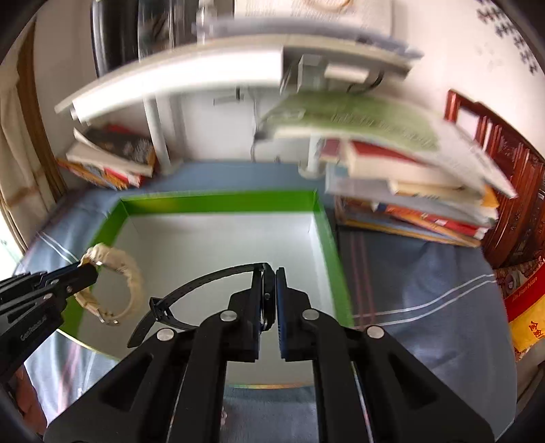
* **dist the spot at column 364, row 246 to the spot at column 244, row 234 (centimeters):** 16.6
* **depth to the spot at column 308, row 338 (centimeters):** 6.8
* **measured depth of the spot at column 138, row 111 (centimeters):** 41.2
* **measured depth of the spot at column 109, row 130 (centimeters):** 38.6
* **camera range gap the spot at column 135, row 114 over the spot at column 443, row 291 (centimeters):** 22.4
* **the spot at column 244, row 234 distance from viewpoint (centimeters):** 28.8
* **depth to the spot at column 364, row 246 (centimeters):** 26.4
